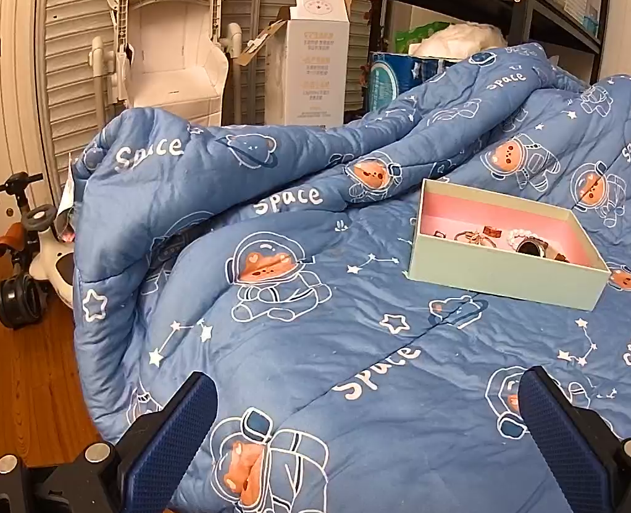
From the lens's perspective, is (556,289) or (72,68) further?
(72,68)

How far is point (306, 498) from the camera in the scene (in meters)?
0.176

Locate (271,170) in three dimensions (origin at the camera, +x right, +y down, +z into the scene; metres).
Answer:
(-0.048, -0.090, 0.390)

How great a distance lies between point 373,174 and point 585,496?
17.02 inches

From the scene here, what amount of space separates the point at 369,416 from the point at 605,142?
1.709 feet

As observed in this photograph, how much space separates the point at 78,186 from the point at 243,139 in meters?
0.200

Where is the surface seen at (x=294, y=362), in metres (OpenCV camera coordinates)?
(-0.015, 0.070, 0.244)

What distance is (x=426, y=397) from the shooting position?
22.4cm

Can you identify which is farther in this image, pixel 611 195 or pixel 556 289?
pixel 611 195

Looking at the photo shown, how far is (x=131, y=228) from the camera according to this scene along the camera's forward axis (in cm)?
30.6

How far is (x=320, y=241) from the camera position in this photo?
371mm

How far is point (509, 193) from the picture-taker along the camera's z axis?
478 mm

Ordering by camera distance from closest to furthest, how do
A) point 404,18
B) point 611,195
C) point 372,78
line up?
1. point 611,195
2. point 372,78
3. point 404,18

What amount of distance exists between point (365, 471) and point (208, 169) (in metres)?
0.282

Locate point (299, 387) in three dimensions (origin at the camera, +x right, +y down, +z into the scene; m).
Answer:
(-0.011, 0.081, 0.228)

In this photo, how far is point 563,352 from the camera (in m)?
0.259

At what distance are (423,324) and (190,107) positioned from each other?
3.671 ft

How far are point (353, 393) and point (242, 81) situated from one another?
1320mm

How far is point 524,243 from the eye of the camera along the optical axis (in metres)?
0.358

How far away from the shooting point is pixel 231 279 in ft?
1.039

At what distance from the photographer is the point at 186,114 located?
113.7 centimetres

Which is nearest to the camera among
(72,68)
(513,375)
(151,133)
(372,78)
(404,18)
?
(513,375)

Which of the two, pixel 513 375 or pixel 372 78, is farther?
pixel 372 78
